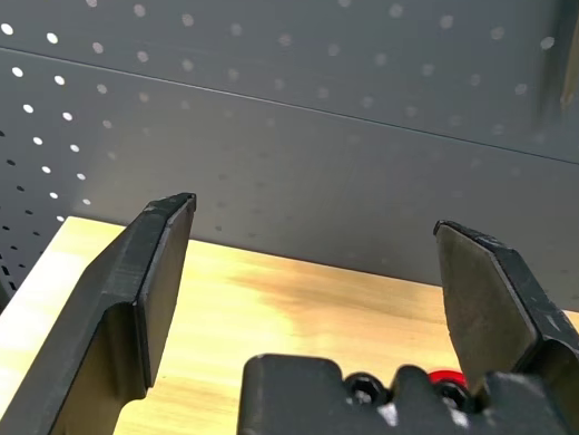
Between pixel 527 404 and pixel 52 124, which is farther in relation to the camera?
pixel 52 124

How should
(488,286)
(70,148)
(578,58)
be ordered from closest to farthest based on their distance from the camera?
1. (488,286)
2. (578,58)
3. (70,148)

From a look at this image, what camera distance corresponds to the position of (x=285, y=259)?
1.025 feet

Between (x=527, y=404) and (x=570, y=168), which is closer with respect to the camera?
(x=527, y=404)

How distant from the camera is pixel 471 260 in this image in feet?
0.332

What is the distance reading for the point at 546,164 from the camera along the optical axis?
23.8 cm

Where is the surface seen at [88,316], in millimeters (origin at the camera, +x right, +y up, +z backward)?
(-35, -17, -76)

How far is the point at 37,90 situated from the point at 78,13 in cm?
5.6

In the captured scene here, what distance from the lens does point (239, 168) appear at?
0.259 meters

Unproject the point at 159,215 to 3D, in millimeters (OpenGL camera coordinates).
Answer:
(-30, 0, -102)

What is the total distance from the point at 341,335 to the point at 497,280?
7.68 inches

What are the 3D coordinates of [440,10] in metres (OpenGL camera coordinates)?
(0.066, 0.091, -0.187)

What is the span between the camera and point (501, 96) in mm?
212

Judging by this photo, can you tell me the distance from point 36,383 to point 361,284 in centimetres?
25.5

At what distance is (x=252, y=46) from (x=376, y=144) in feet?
0.276

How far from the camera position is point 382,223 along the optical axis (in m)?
0.279

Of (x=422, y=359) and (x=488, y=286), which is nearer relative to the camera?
(x=488, y=286)

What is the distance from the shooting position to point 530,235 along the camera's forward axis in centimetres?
27.6

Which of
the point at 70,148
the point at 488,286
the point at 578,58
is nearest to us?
the point at 488,286

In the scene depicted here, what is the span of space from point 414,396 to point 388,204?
0.213 m

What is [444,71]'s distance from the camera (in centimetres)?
20.6

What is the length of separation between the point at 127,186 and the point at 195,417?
0.468ft

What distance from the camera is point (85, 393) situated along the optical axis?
2.75 inches
